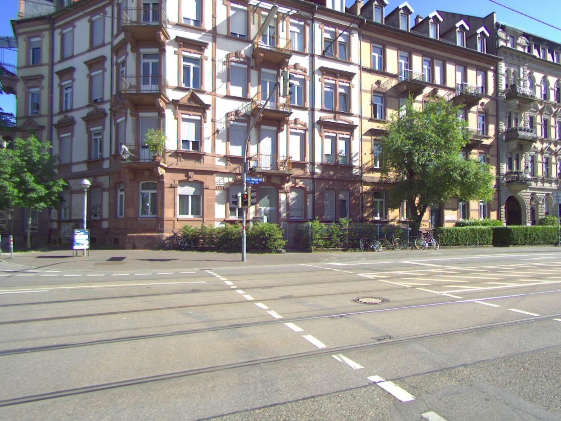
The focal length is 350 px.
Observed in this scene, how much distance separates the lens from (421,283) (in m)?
8.84

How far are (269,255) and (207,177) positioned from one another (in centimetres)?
684

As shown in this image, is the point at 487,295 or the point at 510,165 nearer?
the point at 487,295

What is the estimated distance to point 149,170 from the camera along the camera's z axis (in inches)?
774

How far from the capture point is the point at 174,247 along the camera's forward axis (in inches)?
753

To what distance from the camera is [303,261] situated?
1496 centimetres

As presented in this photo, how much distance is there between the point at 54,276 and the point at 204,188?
1090 cm

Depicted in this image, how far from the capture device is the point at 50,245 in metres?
22.0

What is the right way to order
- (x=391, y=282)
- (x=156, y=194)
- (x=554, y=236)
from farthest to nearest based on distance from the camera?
(x=554, y=236) > (x=156, y=194) > (x=391, y=282)

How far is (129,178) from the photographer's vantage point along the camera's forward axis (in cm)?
1960

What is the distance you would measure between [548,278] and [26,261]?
1916 cm

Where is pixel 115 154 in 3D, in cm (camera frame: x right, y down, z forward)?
(-998, -323, 2098)

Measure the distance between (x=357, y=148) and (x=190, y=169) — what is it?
1198cm

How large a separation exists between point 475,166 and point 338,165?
844cm

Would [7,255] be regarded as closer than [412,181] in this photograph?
Yes

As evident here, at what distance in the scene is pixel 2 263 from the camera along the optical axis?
1425 cm

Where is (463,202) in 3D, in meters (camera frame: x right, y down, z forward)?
(15.74, -0.65, 29.57)

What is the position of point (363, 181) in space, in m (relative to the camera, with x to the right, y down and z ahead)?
(6.06, -2.00, 25.25)

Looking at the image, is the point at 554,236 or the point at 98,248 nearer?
the point at 98,248

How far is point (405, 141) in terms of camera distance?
20.1 metres

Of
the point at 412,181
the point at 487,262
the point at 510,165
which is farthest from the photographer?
the point at 510,165

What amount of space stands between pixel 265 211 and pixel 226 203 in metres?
2.76

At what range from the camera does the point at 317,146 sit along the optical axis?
23.6 m
